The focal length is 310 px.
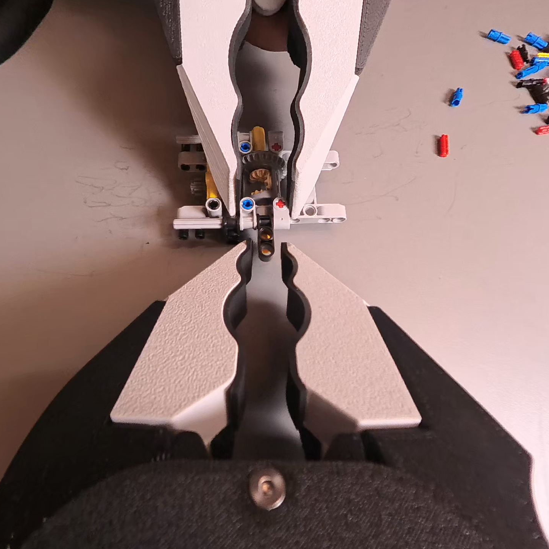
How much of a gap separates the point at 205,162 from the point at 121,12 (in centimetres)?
16.4

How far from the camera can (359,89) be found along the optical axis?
0.21 m

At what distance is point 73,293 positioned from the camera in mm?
153

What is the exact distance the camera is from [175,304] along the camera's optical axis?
3.69 inches

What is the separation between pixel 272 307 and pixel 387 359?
3.32 inches

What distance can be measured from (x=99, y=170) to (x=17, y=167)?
0.05 m

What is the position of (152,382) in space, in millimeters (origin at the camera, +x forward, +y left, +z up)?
(70, 28, -25)

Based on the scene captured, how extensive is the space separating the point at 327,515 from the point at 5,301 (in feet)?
0.58

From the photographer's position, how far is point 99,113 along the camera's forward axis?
191 mm

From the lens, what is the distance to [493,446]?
60mm

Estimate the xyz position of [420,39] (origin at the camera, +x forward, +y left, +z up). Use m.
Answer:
(0.232, -0.109, 0.178)

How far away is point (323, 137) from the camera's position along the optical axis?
5.20 inches

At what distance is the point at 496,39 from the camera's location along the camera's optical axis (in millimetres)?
232

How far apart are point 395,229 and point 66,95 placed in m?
0.22

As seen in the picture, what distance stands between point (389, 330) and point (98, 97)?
224 mm

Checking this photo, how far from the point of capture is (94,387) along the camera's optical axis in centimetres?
6.9

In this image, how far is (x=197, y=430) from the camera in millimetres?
67

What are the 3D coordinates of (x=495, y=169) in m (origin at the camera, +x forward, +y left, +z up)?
(0.194, -0.137, 0.066)
